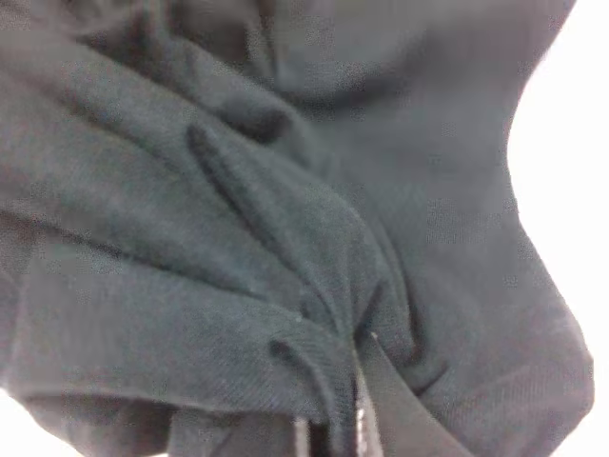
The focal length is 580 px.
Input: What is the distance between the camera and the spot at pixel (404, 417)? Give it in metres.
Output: roughly 0.089 m
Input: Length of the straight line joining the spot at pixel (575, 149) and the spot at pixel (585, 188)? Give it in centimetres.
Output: roughly 1.8 cm
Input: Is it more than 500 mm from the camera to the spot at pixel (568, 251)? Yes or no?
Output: no
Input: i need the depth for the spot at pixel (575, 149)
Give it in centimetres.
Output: roughly 26.8 cm
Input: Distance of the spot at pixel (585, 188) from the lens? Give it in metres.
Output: roughly 0.269 m
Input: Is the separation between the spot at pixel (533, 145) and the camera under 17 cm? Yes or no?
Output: no
